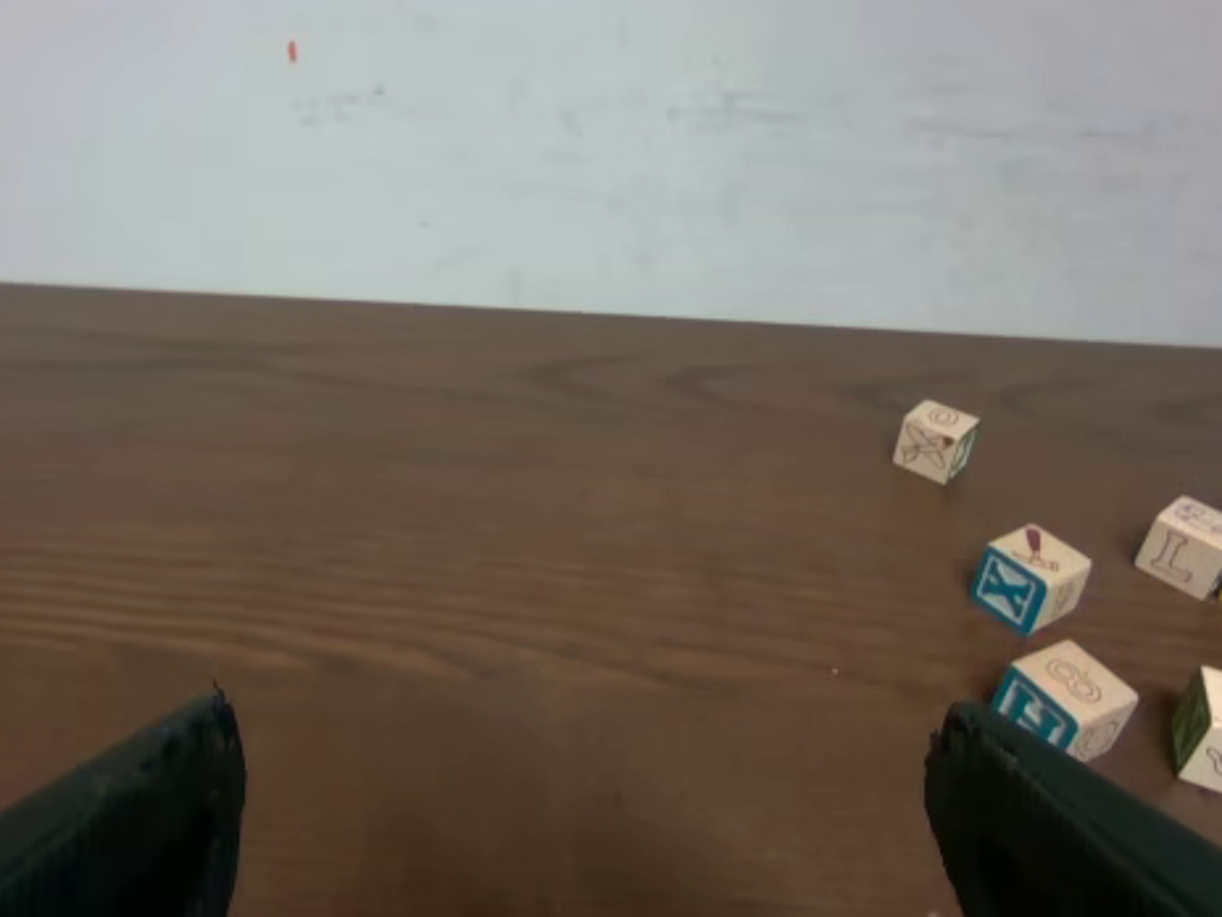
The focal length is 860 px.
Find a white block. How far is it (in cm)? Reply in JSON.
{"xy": [1194, 544], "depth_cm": 37.1}
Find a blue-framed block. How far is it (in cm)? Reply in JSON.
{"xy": [1012, 588], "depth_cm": 35.0}
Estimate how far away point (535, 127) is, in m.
0.564
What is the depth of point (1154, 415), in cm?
52.7
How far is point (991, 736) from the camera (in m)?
0.082
